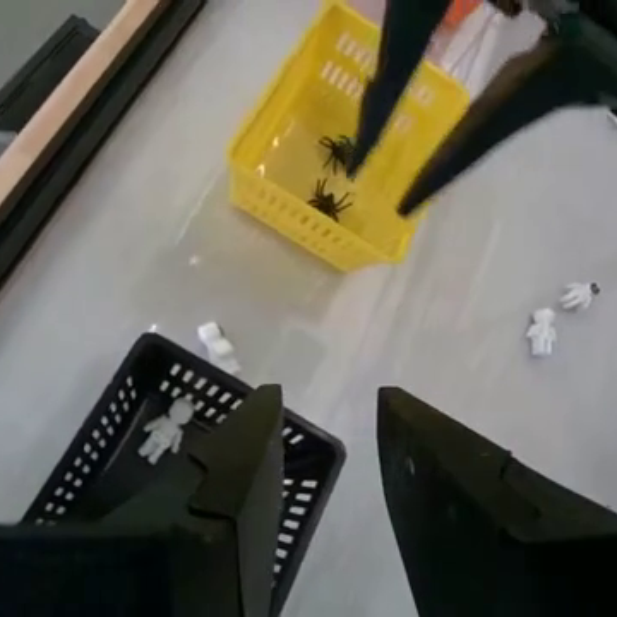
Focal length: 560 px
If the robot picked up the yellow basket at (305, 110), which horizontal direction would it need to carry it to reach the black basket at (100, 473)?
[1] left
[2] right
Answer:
[1]
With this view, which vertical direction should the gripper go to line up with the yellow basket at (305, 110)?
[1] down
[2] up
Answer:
[2]
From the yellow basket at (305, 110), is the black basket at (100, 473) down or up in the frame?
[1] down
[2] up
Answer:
[1]
